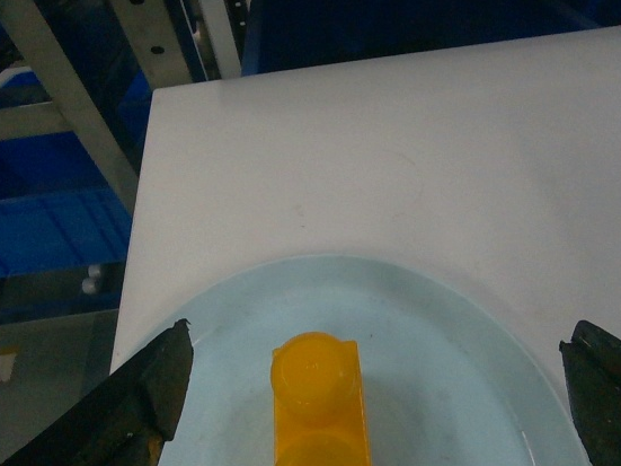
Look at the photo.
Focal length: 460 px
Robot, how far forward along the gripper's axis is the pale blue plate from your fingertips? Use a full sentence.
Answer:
The axial distance from the jaws to the pale blue plate is 73 millimeters.
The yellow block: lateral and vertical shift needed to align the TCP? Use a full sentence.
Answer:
Pointing the fingers straight at the yellow block calls for a shift of 14 millimeters left and 44 millimeters down.
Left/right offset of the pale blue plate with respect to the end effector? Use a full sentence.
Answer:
To line the gripper up with the pale blue plate, it needs to move 38 millimeters right.
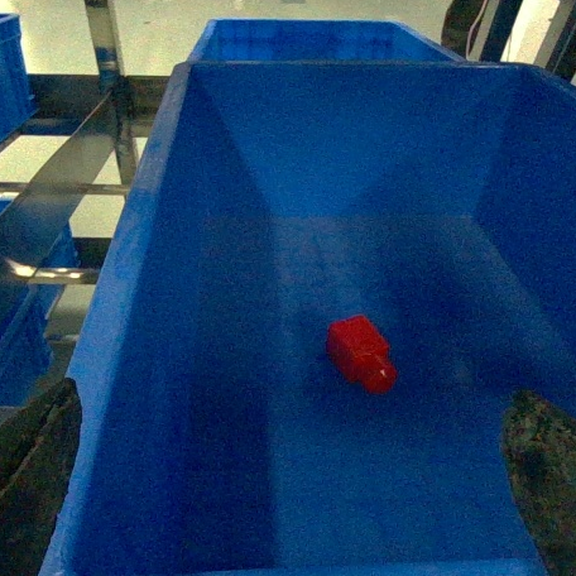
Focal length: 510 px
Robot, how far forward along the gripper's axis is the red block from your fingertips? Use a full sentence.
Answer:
The axial distance from the jaws to the red block is 219 millimeters.
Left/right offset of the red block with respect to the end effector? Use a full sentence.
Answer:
To line the gripper up with the red block, it needs to move 71 millimeters right.
